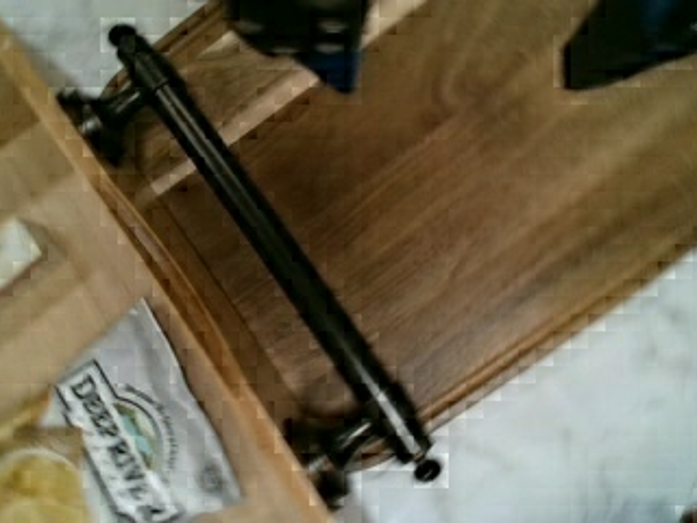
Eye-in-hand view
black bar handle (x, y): column 277, row 256
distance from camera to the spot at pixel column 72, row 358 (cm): 41.2
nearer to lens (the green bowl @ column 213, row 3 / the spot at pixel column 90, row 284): not in this picture
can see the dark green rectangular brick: 0
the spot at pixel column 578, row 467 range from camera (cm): 41.1
